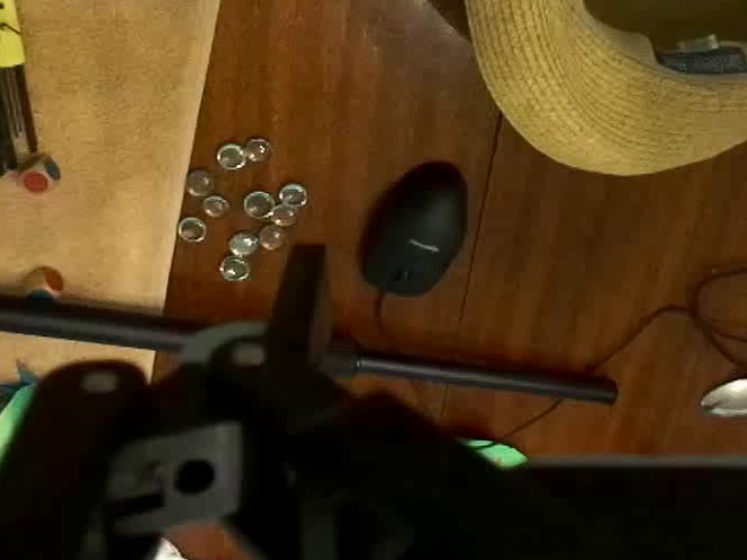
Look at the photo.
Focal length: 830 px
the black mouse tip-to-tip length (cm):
10
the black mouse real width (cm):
7
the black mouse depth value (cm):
57
